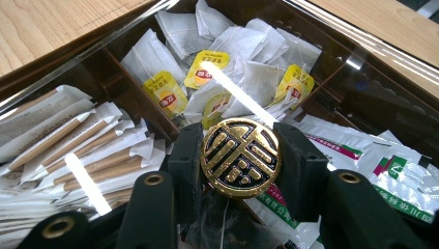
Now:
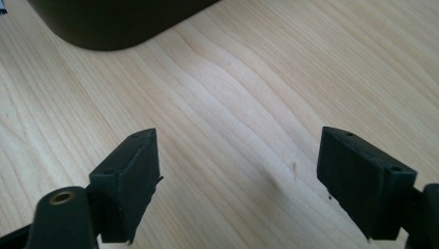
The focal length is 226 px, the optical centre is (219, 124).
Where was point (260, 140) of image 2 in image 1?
out of view
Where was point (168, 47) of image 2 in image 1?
out of view
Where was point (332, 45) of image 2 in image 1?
out of view
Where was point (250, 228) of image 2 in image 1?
out of view
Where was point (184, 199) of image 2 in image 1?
out of view
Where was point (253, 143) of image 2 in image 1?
out of view
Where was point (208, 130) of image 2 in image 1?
out of view
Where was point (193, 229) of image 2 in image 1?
out of view
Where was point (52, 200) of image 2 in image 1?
on the gripper
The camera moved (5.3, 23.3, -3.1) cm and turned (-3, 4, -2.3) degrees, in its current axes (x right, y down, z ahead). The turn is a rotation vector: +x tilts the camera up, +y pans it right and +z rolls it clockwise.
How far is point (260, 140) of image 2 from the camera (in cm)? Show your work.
Match in image 1: out of view, so can't triangulate
Depth by eye ≈ 13.2 cm
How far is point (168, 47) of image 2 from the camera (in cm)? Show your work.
Match in image 1: out of view, so can't triangulate
Depth by eye ≈ 14.8 cm
